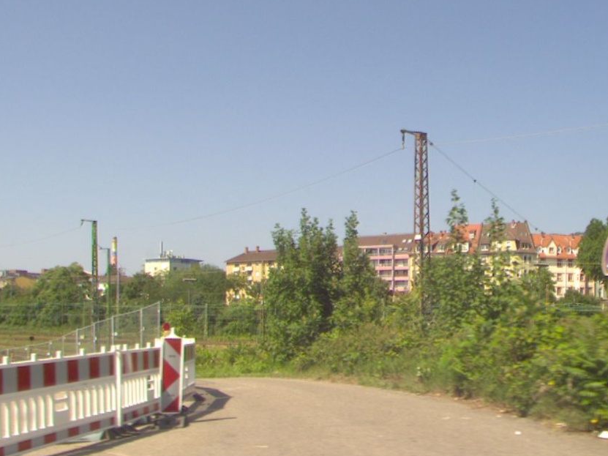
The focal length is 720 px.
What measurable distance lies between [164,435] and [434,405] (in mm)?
4507

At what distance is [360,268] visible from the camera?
24.6 m

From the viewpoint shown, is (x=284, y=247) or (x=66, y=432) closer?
(x=66, y=432)

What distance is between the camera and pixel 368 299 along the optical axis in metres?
23.0

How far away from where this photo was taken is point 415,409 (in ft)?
36.2

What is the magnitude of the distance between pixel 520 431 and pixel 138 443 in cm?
465

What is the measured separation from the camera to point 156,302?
18.2 meters

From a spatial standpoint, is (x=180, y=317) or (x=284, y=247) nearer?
(x=284, y=247)

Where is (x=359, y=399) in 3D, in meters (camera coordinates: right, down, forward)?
(1.00, 2.93, 12.60)

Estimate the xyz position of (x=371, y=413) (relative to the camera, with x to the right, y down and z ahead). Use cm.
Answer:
(101, 268, 1061)

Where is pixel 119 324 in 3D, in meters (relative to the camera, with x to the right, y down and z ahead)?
(-5.78, 2.96, 23.35)

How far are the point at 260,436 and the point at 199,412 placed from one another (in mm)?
2504

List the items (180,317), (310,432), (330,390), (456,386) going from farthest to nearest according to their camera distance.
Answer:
(180,317) → (330,390) → (456,386) → (310,432)

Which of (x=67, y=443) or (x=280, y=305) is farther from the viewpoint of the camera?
(x=280, y=305)

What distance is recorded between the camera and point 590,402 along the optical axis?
821 centimetres

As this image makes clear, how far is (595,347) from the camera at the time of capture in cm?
861

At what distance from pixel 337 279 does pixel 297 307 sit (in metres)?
1.59

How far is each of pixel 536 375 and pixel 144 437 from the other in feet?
18.6

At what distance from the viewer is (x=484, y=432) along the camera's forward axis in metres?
8.61

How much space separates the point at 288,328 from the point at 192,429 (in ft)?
46.6

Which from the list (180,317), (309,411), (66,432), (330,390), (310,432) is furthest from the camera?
(180,317)

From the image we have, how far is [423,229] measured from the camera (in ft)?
114

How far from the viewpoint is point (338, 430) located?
29.8 ft
